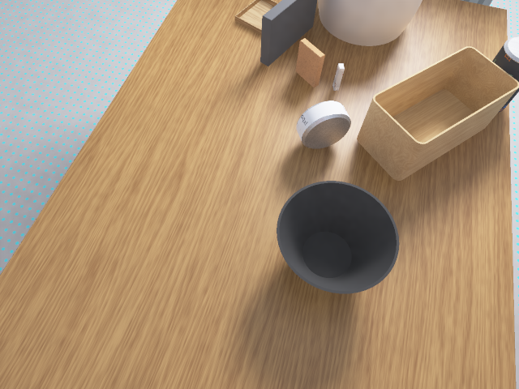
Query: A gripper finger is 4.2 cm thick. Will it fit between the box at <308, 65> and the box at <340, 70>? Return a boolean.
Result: False
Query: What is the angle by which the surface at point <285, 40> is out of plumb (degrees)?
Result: 0
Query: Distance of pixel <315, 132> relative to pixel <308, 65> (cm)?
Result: 16.8
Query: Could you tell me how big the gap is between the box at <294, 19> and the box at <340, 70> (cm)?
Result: 12.4
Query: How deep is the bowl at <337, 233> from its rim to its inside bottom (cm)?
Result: 7.7
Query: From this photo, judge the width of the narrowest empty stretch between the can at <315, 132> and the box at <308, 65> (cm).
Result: 10.2
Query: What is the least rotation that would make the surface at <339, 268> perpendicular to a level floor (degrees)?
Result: 90
